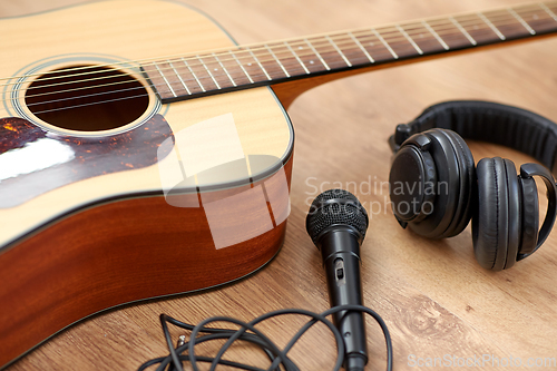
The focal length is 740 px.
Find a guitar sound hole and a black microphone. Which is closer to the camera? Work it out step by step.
Guitar sound hole: pixel (87, 98), depth ≈ 66.5 cm
Black microphone: pixel (341, 263), depth ≈ 59.3 cm
Comparison: 59.3 < 66.5
Closer to the camera: black microphone
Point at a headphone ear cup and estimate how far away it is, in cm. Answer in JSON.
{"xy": [497, 214], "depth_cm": 57.1}
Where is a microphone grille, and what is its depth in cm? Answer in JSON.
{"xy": [335, 213], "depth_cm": 61.0}
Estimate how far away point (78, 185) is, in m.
0.56
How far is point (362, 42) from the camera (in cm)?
71.3
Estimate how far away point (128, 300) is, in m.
0.61
